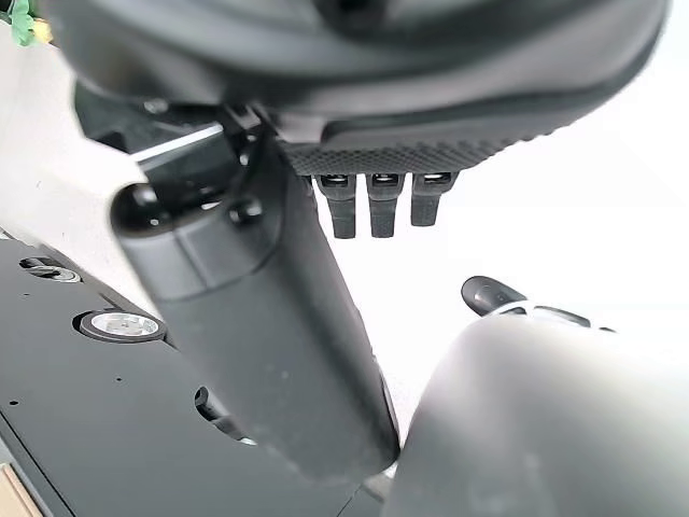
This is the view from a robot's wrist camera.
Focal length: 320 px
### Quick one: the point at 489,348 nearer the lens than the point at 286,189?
no

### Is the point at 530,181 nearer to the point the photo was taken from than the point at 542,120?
no

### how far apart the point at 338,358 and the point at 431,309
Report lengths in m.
approx. 0.562 metres

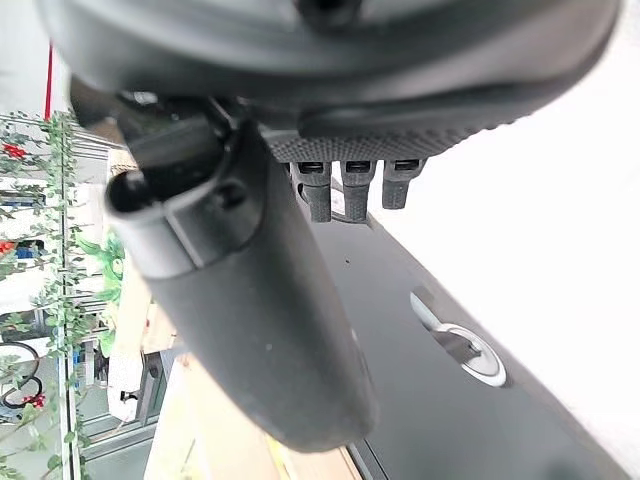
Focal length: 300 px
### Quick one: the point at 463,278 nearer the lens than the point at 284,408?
no

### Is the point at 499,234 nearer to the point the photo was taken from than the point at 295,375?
no

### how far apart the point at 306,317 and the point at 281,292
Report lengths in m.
approx. 0.010 metres

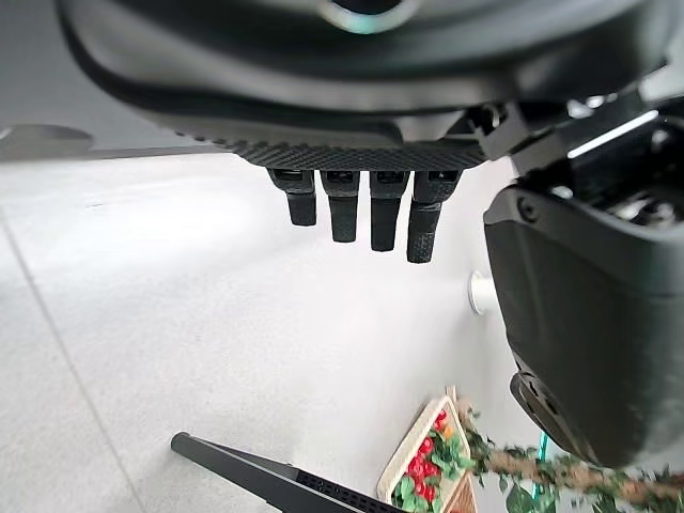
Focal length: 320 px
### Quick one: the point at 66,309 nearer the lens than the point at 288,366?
yes

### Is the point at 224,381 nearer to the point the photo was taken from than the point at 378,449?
yes

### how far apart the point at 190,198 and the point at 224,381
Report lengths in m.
approx. 0.388 metres

